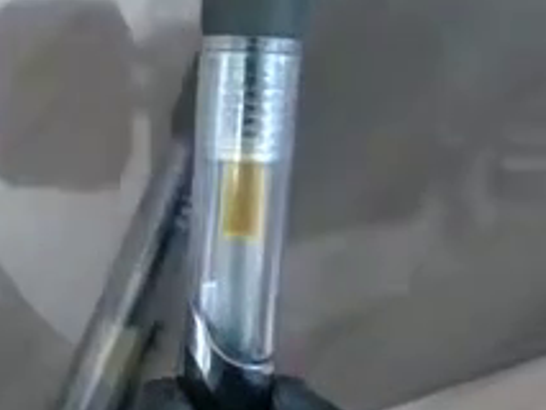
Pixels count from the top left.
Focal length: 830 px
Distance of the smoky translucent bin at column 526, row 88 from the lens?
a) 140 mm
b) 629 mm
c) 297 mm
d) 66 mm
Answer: a)
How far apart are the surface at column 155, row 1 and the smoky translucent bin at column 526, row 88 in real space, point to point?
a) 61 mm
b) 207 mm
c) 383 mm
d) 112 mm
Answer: a)
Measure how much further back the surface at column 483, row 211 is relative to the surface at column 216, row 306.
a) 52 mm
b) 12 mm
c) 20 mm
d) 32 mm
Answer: a)
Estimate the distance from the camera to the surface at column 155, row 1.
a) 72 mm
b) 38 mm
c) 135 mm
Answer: c)
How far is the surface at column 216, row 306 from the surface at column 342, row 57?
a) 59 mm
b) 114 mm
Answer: a)
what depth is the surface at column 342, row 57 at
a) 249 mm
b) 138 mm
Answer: b)
